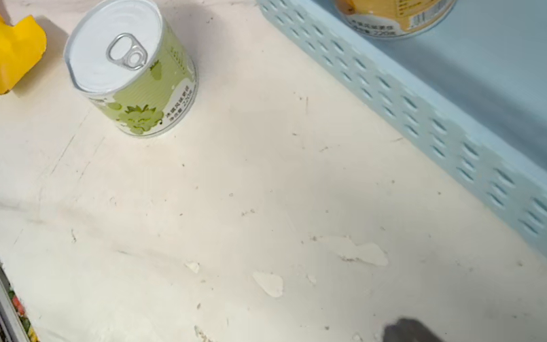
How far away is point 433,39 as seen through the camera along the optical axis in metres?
0.29

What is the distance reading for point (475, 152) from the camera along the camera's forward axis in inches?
7.95

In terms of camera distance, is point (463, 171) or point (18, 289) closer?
point (463, 171)

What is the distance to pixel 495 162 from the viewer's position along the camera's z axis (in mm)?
194

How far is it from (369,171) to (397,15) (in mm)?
86

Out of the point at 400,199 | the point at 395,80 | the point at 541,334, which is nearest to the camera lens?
the point at 395,80

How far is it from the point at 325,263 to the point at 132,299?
0.12 m

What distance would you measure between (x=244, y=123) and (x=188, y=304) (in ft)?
0.36

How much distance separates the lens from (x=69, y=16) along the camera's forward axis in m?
0.38

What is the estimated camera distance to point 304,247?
272 millimetres

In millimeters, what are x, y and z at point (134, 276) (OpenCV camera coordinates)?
(-88, 60, 288)

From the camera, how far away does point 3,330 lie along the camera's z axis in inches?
12.34

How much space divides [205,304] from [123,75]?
0.440 ft

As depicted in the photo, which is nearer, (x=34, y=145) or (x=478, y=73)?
(x=478, y=73)

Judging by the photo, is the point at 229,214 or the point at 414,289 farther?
the point at 229,214

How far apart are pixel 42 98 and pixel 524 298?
1.115 feet

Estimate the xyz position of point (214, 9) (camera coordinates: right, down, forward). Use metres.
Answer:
(-0.046, -0.118, 0.344)

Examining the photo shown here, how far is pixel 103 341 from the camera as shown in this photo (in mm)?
278

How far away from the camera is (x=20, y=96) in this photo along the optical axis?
363 mm

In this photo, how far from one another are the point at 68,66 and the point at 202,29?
109mm

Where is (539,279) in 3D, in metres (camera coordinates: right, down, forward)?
(0.114, 0.041, 0.248)

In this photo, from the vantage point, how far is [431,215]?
26.6 cm

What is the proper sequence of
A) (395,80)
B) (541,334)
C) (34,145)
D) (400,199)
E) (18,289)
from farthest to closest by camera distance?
(34,145)
(18,289)
(400,199)
(541,334)
(395,80)
